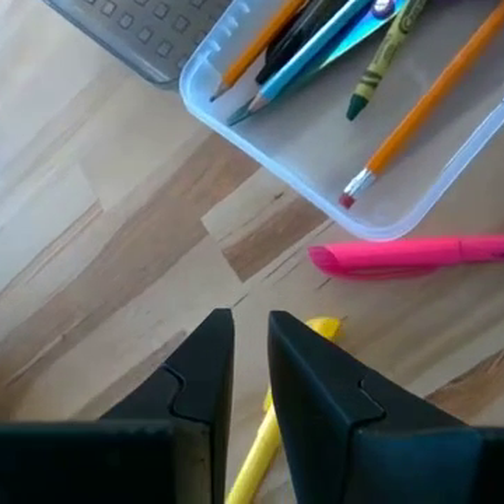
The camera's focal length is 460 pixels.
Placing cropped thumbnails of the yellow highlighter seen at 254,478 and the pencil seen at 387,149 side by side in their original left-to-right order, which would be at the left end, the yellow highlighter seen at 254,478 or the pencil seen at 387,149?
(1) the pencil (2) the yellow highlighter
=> 2
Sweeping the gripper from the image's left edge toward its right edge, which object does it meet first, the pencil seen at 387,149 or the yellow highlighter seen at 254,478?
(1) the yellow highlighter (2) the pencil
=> 1
